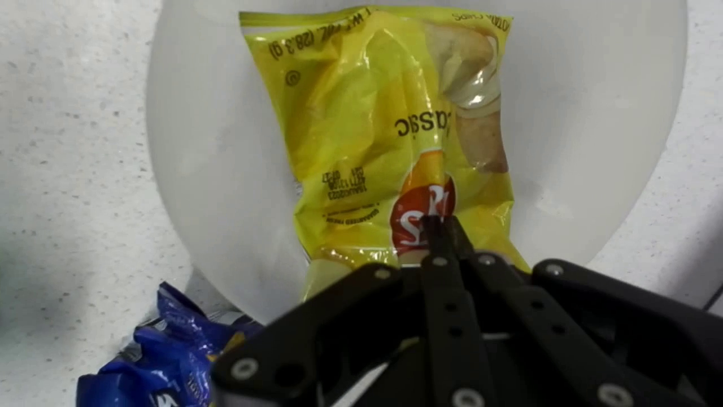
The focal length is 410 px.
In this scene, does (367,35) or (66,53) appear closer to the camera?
(367,35)

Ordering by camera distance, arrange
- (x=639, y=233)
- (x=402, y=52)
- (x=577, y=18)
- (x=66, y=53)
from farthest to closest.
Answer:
(x=639, y=233)
(x=577, y=18)
(x=66, y=53)
(x=402, y=52)

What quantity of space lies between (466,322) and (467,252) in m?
0.046

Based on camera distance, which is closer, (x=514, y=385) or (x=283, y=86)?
(x=514, y=385)

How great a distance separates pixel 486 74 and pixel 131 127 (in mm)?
167

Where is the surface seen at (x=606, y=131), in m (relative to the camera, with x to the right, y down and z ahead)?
(0.157, -0.047, 0.268)

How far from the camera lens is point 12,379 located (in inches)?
9.82

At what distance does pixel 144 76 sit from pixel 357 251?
0.427 feet

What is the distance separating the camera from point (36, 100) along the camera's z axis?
0.618 ft

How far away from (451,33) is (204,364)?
0.630ft

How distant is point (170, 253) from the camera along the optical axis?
23.7cm

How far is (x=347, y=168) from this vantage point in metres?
0.164

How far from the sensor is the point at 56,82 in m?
0.187

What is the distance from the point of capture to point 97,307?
24.1 centimetres

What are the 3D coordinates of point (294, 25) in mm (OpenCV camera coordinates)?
(-25, -64, 150)

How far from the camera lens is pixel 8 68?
18.1cm

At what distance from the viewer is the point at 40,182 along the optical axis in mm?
204

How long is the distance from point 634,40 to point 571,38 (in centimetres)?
4.2

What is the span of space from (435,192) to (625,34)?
0.581 ft

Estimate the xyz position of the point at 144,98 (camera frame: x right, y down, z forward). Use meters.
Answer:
(-0.105, -0.050, 0.198)

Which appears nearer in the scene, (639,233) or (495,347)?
(495,347)

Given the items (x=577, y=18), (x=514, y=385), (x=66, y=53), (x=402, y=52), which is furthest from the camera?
(x=577, y=18)

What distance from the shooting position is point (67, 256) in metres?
0.224
